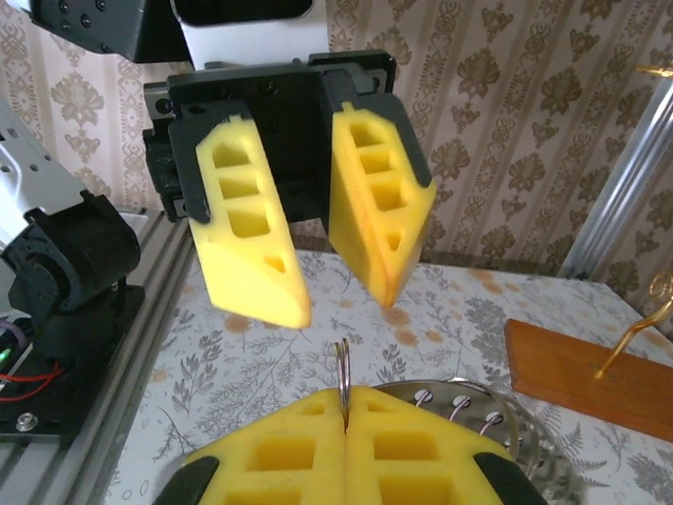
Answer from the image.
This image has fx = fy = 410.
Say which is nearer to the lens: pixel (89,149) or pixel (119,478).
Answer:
Looks like pixel (119,478).
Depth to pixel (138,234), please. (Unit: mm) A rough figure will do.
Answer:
It's roughly 589 mm from the lens.
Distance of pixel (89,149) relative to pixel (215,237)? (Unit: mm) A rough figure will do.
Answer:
About 620 mm.
